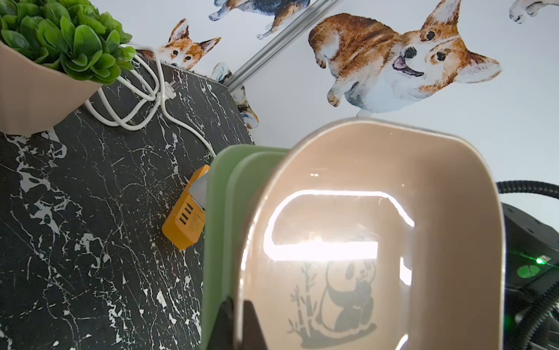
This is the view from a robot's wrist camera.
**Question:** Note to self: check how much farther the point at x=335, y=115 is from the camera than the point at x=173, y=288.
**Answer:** Approximately 427 millimetres.

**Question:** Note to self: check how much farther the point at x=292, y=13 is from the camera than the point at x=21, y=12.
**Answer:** Approximately 544 millimetres.

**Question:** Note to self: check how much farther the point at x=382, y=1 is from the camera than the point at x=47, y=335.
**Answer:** Approximately 490 millimetres.

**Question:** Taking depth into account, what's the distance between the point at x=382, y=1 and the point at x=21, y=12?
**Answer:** Approximately 754 millimetres.

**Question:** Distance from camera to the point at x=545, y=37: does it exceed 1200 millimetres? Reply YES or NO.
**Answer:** NO.

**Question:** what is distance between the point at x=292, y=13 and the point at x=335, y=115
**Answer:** Approximately 289 millimetres.

